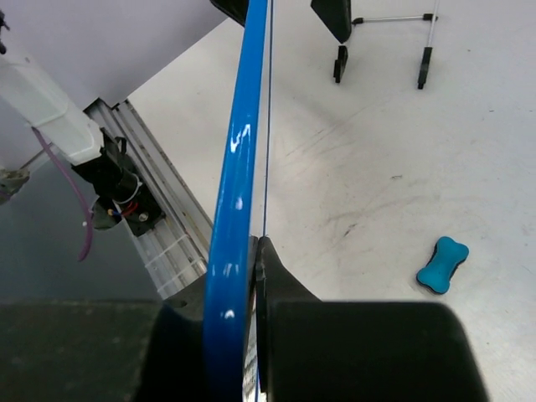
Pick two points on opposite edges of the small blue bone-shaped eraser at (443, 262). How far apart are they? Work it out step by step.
Real size ≈ 7.0 cm
Endpoints: (429, 288), (455, 242)
Apparent size = sqrt((455 - 429)^2 + (288 - 242)^2) = 53 px
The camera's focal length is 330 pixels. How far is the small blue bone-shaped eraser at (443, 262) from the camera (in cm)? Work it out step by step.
Depth = focal length * real size / apparent size = 330 * 7.0 / 53 = 43.6 cm
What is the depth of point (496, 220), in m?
0.44
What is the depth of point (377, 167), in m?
0.52
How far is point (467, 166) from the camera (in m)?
0.48
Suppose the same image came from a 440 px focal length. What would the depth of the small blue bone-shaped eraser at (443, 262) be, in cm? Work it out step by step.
Depth = focal length * real size / apparent size = 440 * 7.0 / 53 = 58.1 cm
